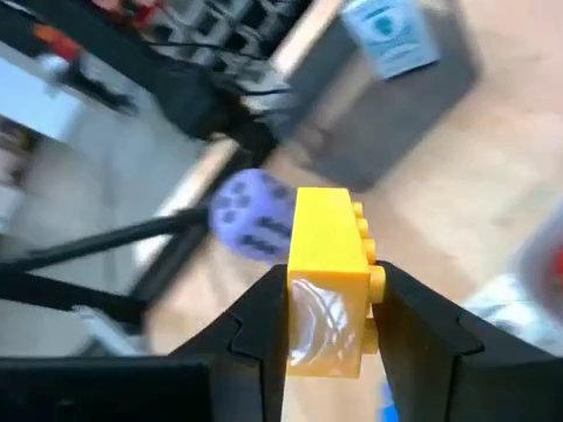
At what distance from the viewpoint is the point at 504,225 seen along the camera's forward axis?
0.288 meters

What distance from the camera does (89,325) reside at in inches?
22.86

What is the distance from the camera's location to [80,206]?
4276mm

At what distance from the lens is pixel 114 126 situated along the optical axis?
453.7cm

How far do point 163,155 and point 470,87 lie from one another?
2.988 metres

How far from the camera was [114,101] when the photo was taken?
12.976 feet

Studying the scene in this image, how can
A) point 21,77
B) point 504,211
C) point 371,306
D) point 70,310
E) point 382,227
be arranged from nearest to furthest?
point 371,306, point 504,211, point 382,227, point 70,310, point 21,77

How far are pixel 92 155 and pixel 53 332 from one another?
2299mm

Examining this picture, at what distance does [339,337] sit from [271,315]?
0.092 ft

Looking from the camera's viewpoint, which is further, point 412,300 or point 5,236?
point 5,236

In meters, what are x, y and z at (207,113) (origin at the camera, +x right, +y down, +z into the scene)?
(-0.092, -0.122, 0.474)

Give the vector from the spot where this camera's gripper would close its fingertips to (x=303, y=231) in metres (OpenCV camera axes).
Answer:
(-0.007, -0.013, 0.001)

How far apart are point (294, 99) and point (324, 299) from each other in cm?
46.1

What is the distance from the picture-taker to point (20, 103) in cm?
455.1

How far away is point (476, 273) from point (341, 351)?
0.240 meters

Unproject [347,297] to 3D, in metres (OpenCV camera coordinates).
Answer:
(0.016, 0.021, 0.090)

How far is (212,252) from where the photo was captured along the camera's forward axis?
573mm

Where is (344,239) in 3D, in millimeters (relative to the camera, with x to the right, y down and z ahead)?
(17, 8, 105)

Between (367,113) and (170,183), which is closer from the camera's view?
(367,113)

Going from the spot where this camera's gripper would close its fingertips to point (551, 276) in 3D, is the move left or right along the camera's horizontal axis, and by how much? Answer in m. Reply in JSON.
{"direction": "right", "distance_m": 0.143}

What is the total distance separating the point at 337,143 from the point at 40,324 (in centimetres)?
419.3

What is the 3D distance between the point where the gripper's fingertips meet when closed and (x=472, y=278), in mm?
230

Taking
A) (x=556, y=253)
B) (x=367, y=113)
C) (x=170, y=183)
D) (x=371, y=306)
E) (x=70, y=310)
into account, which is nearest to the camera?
(x=371, y=306)

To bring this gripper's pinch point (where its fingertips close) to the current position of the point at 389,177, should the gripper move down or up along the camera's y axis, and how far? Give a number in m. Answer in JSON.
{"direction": "up", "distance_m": 0.053}

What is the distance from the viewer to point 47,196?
217.70 inches

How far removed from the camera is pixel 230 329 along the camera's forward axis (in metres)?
0.066

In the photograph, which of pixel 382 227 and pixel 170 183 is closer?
pixel 382 227
